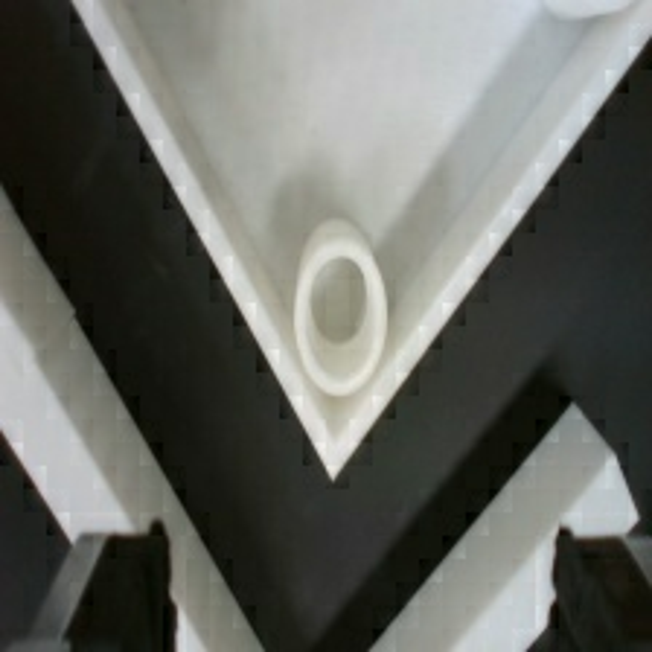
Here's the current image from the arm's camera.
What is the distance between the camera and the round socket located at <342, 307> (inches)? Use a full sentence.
The camera is separated from the round socket located at <342, 307> by 7.5 inches.
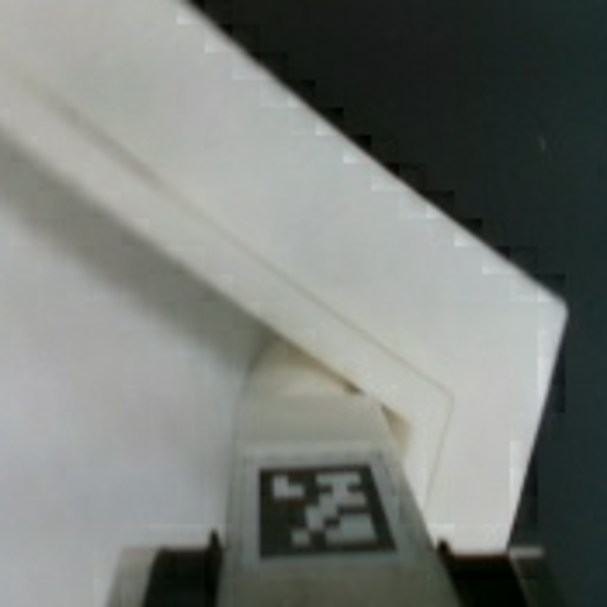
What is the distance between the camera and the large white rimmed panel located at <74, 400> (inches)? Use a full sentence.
The camera is separated from the large white rimmed panel located at <74, 400> by 5.6 inches.
